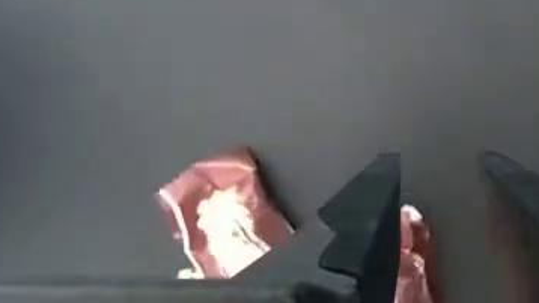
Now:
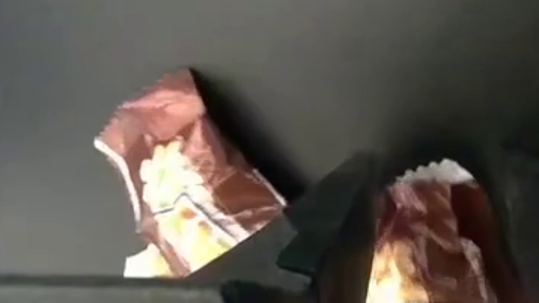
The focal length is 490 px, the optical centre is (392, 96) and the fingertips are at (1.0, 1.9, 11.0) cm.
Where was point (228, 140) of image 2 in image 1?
[265, 192]
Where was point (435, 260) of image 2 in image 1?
[409, 283]
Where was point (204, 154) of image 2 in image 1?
[251, 197]
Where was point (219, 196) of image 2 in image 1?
[258, 224]
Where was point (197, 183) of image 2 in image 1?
[245, 214]
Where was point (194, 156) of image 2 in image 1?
[245, 197]
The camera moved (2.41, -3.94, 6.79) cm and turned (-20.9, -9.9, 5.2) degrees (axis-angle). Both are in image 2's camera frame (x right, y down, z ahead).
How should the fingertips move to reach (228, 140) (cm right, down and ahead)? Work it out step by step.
Same point in image 1: (265, 192)
Lens distortion: small
Without the rotation = (265, 192) rotated by (20.9, 9.9, -5.2) degrees = (354, 18)
Shift in x = 354 - 228 = 126 px
Pixels from centre = 354 - 392 = -38 px
Depth = (focal length * move right - pixels from centre * move ahead) / shift = (490 * 2.41 - (-38) * 6.79) / 126 = (1180.9 - (-258.02)) / 126 = 1438.92 / 126 = 11.4 cm
Right of the camera = (x - centre x) * depth / focal length = (228 - 392) * 11.4 / 490 = -3.8 cm
Down from the camera = (y - centre y) * depth / focal length = (140 - 96) * 11.4 / 490 = 1.0 cm
From the fingertips = (right, down, depth) - fingertips = (-3.8, 1.0, 11.4) - (1.0, 1.9, 11.0) = (-4.8, -0.9, 0.4) cm
Between the fingers? maybe
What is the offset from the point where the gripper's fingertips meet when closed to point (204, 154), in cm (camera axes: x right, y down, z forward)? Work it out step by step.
Same point in image 1: (251, 197)
Lens distortion: small
Without the rotation = (251, 197) rotated by (20.9, 9.9, -5.2) degrees = (342, 24)
Shift in x = 342 - 204 = 138 px
Pixels from centre = 342 - 392 = -50 px
Depth = (focal length * move right - pixels from centre * move ahead) / shift = (490 * 2.41 - (-50) * 6.79) / 138 = (1180.9 - (-339.5)) / 138 = 1520.4 / 138 = 11.0 cm
Right of the camera = (x - centre x) * depth / focal length = (204 - 392) * 11.0 / 490 = -4.2 cm
Down from the camera = (y - centre y) * depth / focal length = (154 - 96) * 11.0 / 490 = 1.3 cm
From the fingertips = (right, down, depth) - fingertips = (-4.2, 1.3, 11.0) - (1.0, 1.9, 11.0) = (-5.2, -0.6, 0.0) cm
Between the fingers? no
